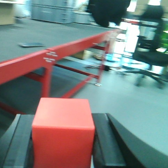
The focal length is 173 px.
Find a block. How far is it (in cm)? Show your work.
Location: (63, 130)
Opposite edges: (31, 132), (94, 132)
Apparent span = 94 − 31 = 63 px
Real span ≈ 3.3 cm
Distance from the camera = focal length × real span / apparent span = 173 × 3.3 / 63 = 9.1 cm
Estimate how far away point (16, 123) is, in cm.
10.2
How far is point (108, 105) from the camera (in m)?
2.045
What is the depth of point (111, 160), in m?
0.077
